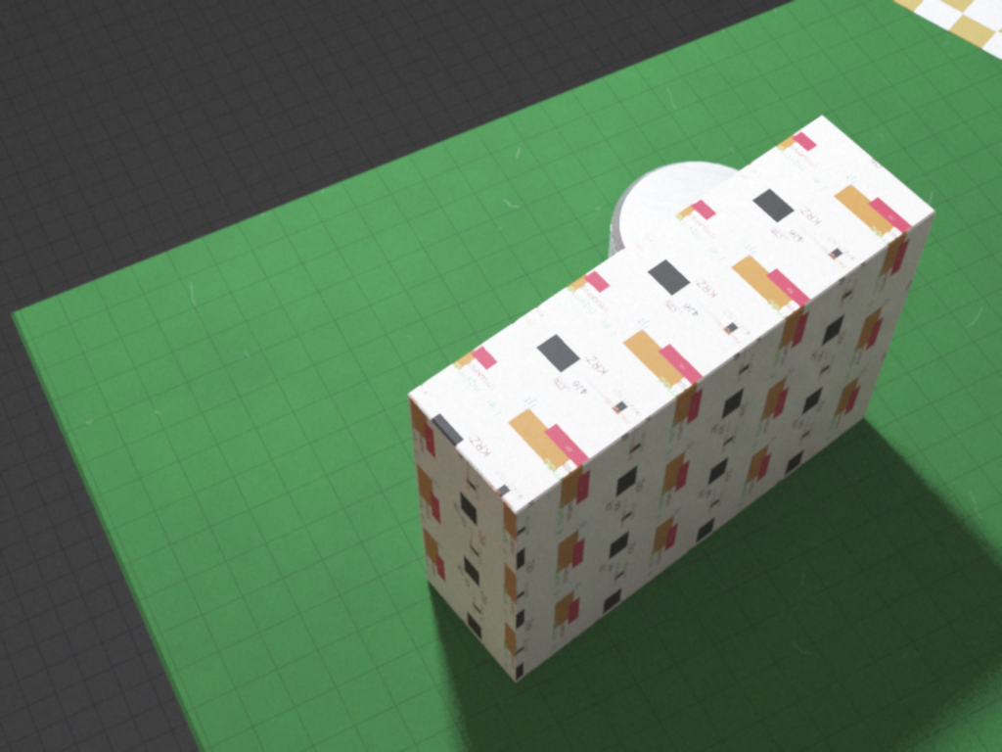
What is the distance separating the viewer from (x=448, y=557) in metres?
0.691

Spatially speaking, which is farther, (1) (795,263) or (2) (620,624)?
(2) (620,624)

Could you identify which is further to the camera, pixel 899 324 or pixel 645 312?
pixel 899 324

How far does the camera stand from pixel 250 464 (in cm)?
77.4

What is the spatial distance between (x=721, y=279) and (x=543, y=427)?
9.4 cm

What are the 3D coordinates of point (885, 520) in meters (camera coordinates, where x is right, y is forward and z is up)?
(0.174, 0.757, -0.065)

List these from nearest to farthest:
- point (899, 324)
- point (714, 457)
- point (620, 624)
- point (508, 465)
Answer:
point (508, 465) < point (714, 457) < point (620, 624) < point (899, 324)

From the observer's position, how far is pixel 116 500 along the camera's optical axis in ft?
2.508

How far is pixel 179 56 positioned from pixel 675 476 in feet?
5.081

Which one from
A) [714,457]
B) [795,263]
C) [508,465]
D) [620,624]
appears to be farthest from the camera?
[620,624]

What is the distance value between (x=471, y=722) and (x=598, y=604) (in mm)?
73

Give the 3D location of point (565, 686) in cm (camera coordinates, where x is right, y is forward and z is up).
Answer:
(2.7, 71.6, -13.3)

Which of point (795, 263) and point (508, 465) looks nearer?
point (508, 465)

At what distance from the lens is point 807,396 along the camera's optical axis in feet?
2.316

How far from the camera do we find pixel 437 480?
639 mm

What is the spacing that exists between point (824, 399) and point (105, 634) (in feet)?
3.648

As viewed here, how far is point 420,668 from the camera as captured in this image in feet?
2.364

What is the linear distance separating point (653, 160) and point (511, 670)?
29.4cm

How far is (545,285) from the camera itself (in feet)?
2.711

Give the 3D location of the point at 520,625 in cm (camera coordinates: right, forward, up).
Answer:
(0.8, 66.7, -9.9)

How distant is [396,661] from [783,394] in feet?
0.661

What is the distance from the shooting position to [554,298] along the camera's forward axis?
0.630m

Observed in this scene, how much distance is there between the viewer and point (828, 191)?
0.656 m
